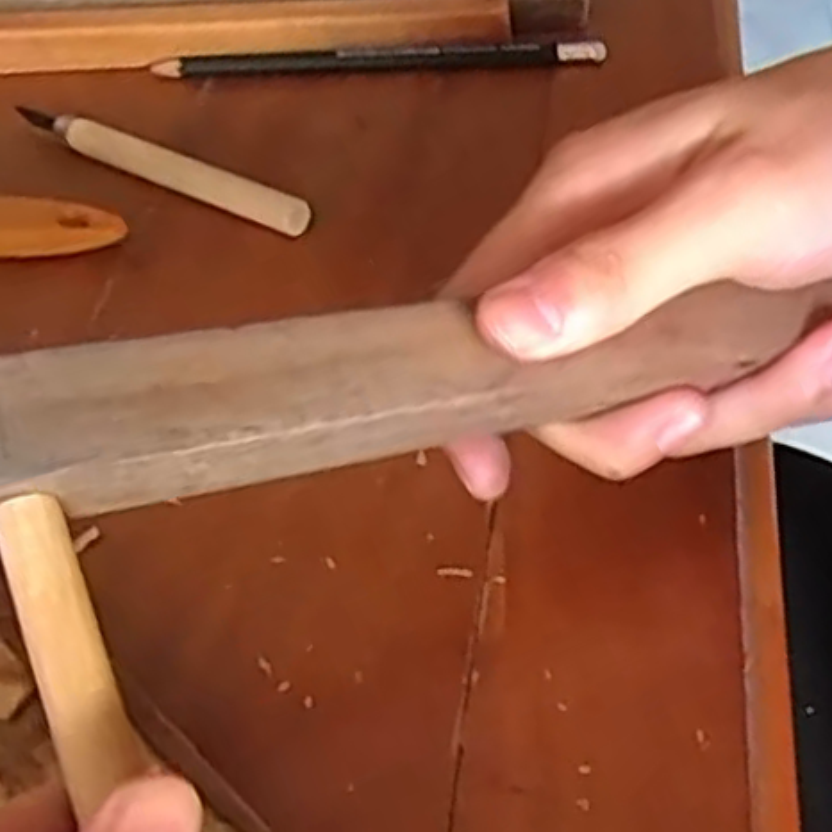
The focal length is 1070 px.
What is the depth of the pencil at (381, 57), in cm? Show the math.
Edges: (153, 68), (609, 51)
Physical size parallel to the image plane ≈ 18.1 cm
Size in the image = √((609 − 153)² + (68 − 51)²) = 456 px
Distance from the camera = focal length × physical size / size in the image = 1070 × 18.1 / 456 = 42.5 cm
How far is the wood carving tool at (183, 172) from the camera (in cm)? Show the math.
Edges: (16, 110), (311, 225)
Physical size parallel to the image plane ≈ 11.3 cm
Size in the image = √((311 − 16)² + (225 − 110)²) = 317 px
Distance from the camera = focal length × physical size / size in the image = 1070 × 11.3 / 317 = 38.1 cm
